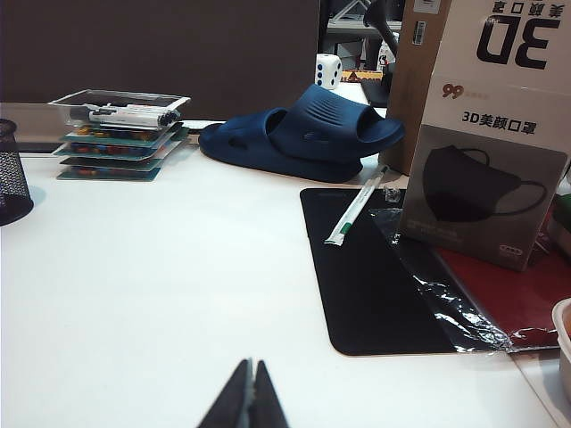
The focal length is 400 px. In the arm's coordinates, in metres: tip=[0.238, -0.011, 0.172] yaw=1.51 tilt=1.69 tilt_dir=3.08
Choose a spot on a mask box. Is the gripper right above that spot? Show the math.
Mask box: pixel (486, 152)
Where the gripper would land: below the image
Error right in the image ≈ 0.176 m
Error up in the image ≈ 0.281 m
Image right, in the arm's axes = (cos(yaw), sin(yaw)) = (cos(1.51), sin(1.51)) = (0.061, 0.998)
Image up, in the arm's axes = (-sin(yaw), cos(yaw)) = (-0.998, 0.061)
Move = error right * image right + error up * image up = 0.176 * (0.061, 0.998) + 0.281 * (-0.998, 0.061) = (-0.270, 0.193) m
Target = tip + move = (0.238, -0.011) + (-0.270, 0.193) = (-0.032, 0.182) m
Distance to move = sqrt((-0.270)^2 + 0.193^2) = 0.332 m
Lined up (within 0.02 m)? 0.332 >= 0.02, so no
